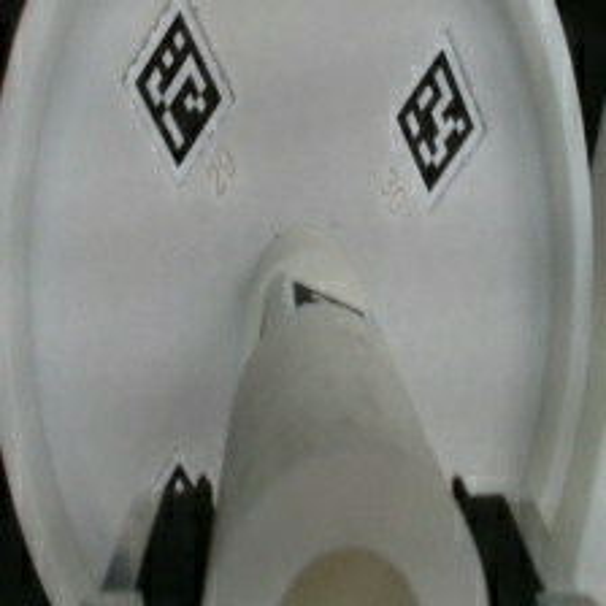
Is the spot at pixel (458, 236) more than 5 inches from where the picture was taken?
Yes.
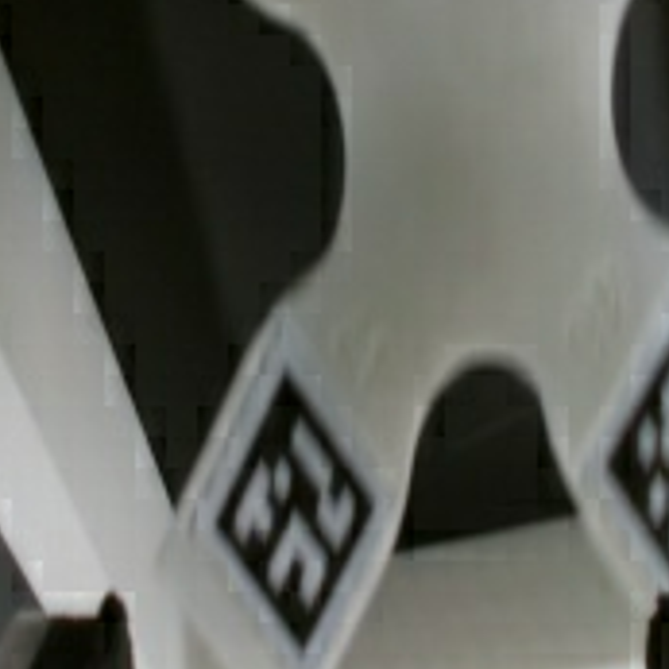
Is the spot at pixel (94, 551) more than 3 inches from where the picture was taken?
Yes.
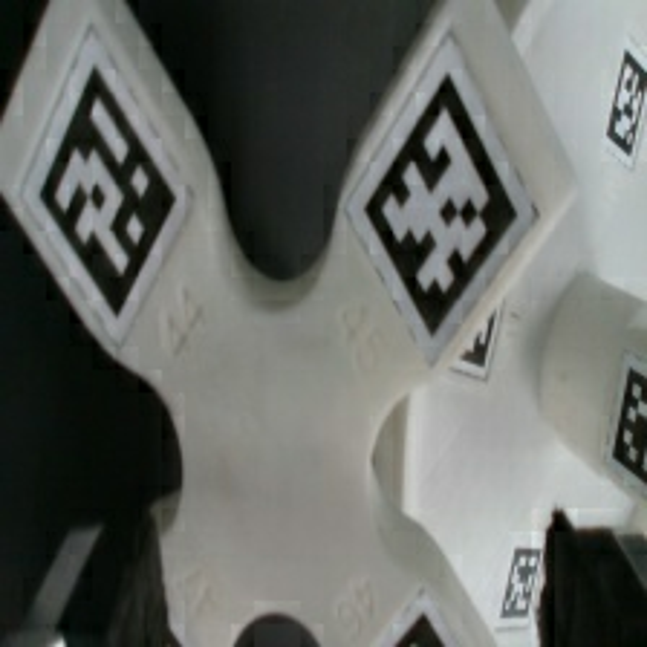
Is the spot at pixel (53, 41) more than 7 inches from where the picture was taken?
No.
